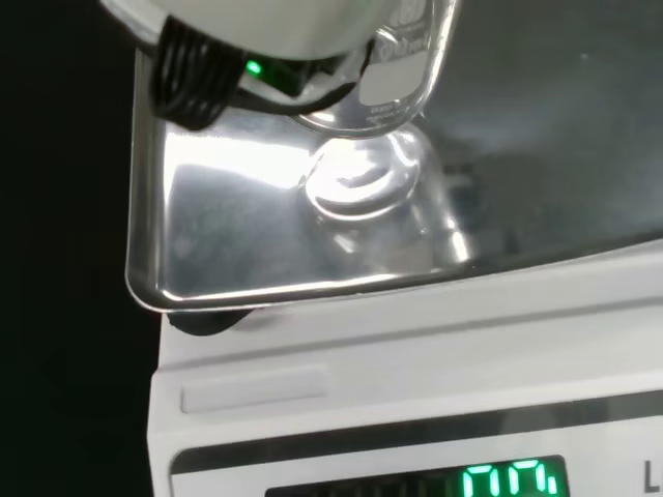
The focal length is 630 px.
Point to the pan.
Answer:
(229, 228)

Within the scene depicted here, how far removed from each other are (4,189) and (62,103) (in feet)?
0.16

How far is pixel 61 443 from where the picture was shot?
23.2cm

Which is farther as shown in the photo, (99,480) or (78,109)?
(78,109)

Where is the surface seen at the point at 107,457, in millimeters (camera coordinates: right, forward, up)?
(-81, 228, -74)

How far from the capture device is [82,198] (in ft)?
0.92

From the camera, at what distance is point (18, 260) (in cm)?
26.9

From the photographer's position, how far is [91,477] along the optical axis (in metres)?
0.23

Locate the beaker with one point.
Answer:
[387, 71]

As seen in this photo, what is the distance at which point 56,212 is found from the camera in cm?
27.8

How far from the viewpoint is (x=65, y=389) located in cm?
24.2

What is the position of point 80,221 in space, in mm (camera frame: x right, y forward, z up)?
(-110, 275, 12)

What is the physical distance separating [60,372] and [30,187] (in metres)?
0.09

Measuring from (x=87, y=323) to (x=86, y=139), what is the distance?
0.294 feet

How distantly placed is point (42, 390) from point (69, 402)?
0.01 m

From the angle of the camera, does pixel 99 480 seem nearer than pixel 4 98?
Yes

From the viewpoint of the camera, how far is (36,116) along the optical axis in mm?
298

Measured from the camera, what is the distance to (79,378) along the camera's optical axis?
243 millimetres
